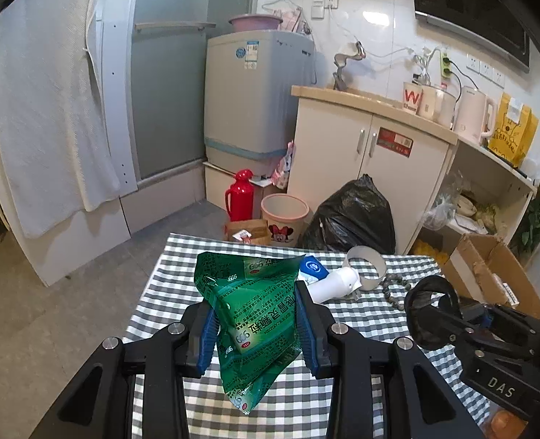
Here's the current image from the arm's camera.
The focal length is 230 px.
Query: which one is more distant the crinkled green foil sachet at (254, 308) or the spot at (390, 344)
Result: The crinkled green foil sachet at (254, 308).
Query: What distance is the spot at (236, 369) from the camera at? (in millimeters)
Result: 96 mm.
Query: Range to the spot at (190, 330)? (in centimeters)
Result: 7.5 cm.
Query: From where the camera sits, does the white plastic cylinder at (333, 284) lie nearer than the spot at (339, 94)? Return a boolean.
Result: True
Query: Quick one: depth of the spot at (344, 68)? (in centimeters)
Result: 106.6 cm.
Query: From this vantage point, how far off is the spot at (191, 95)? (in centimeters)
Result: 108.8 cm.
